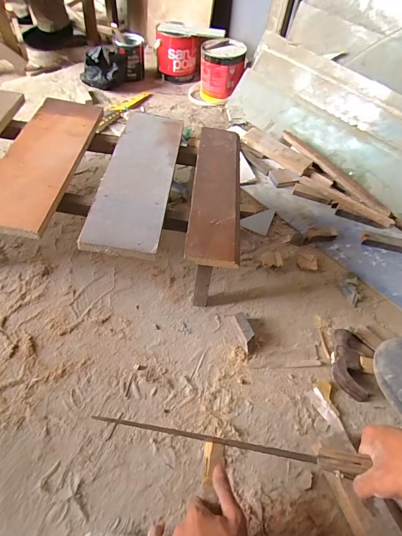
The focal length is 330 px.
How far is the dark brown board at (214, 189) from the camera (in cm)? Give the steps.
Opposite edges: (227, 130), (210, 266)
Physical size ≈ 24.2 cm
Size in pixels = √((227 − 210)² + (266 − 130)²) = 137 px
Distance = focal length × physical size / size in pixels = 330 × 24.2 / 137 = 58.3 cm
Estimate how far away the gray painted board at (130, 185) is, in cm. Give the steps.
Opposite edges: (146, 113), (115, 255)
Physical size ≈ 24.9 cm
Size in pixels = √((146 − 115)² + (255 − 113)²) = 145 px
Distance = focal length × physical size / size in pixels = 330 × 24.9 / 145 = 56.7 cm
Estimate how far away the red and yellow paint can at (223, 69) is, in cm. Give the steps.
Opposite edges: (223, 38), (222, 100)
Physical size ≈ 21.8 cm
Size in pixels = √((223 − 222)² + (100 − 38)²) = 62 px
Distance = focal length × physical size / size in pixels = 330 × 21.8 / 62 = 116.0 cm
